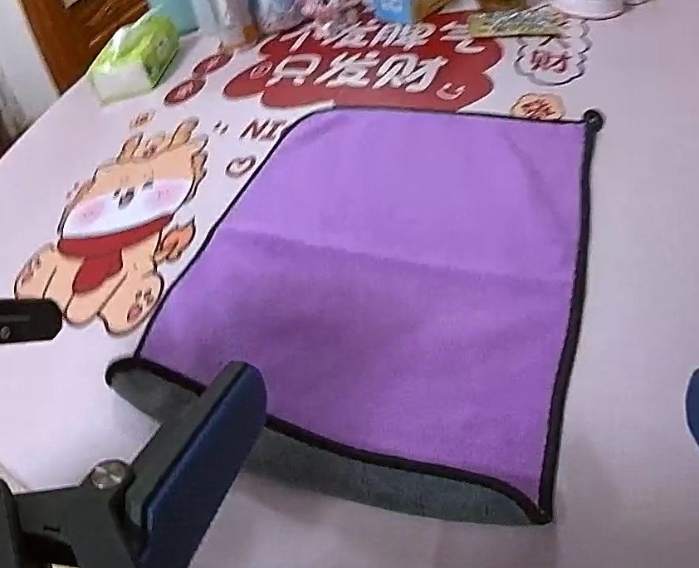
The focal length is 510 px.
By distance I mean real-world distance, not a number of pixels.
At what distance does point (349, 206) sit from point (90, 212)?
0.968 feet

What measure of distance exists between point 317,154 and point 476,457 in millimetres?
300

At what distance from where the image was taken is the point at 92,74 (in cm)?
61.2

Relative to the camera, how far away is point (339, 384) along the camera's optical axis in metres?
0.31

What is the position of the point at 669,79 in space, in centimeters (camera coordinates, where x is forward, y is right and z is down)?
(42.9, 33.5, -21.6)

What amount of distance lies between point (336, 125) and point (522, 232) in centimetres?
22.0

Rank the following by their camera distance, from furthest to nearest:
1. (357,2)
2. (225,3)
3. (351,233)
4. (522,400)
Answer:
(357,2) > (225,3) > (351,233) > (522,400)

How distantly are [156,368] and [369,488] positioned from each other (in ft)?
0.52

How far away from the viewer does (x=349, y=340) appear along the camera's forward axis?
0.33 m

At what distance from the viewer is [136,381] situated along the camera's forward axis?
1.045 feet

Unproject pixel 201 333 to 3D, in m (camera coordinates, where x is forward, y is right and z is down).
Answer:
(0.354, -0.107, 0.037)

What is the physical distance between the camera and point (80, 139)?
602mm

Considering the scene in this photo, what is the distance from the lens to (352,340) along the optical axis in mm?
325

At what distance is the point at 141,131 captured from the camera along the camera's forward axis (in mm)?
567

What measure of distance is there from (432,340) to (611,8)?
1.730 feet

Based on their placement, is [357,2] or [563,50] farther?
[357,2]

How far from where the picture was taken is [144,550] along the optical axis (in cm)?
7.3

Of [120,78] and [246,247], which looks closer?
[246,247]

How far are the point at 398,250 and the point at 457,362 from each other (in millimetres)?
99

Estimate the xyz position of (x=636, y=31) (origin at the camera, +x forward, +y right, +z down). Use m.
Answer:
(0.504, 0.349, -0.317)

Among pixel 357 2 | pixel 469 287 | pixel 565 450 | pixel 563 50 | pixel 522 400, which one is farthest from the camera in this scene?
pixel 357 2

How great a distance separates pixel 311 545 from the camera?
0.837 ft

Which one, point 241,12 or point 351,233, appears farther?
point 241,12
